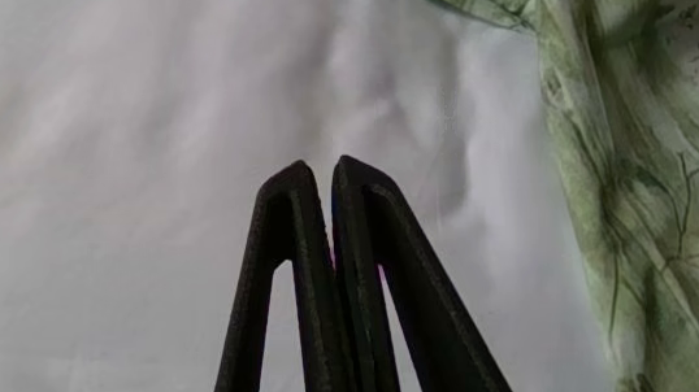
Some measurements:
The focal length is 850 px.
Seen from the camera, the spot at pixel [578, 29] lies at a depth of 379 mm.
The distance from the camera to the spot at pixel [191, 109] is 350 mm.
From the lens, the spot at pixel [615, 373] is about 307 mm away.
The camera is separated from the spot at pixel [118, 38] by 368 mm.
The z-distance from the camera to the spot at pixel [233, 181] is 331 mm.
